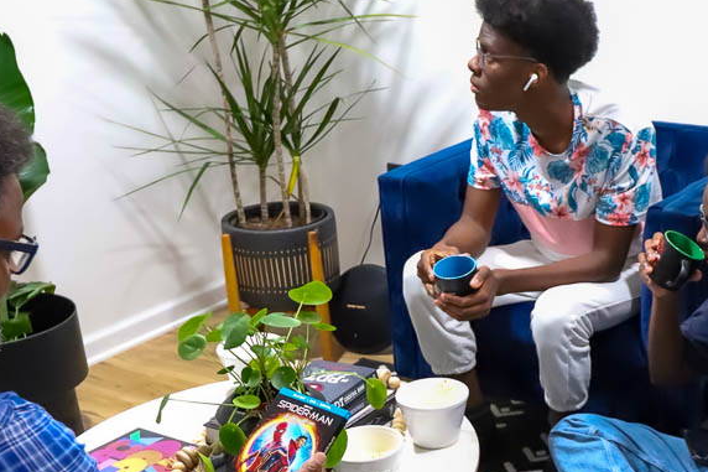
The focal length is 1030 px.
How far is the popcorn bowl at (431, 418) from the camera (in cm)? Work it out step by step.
Edges: (431, 377), (431, 450)
True size ≈ 14.0 cm
Apparent size = 450 − 377 = 73 px
Distance from the camera = focal length × true size ÷ apparent size = 1030 × 14.0 ÷ 73 = 197.5 cm
